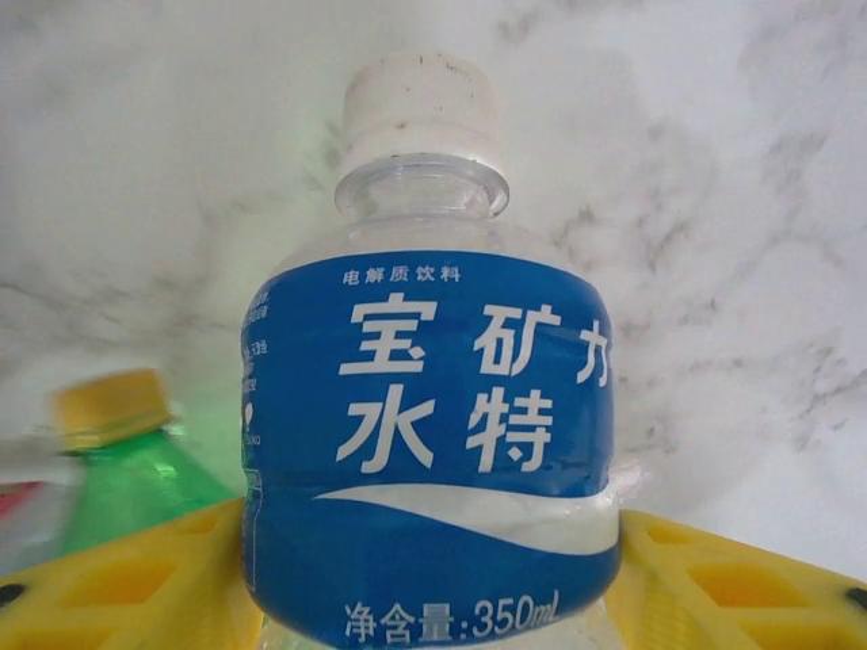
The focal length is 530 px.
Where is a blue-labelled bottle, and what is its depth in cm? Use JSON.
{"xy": [427, 434], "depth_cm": 7.0}
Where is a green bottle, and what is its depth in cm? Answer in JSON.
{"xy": [128, 475], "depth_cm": 15.1}
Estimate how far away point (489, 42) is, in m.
0.179
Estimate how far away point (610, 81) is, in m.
0.180
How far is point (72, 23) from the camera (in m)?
0.179
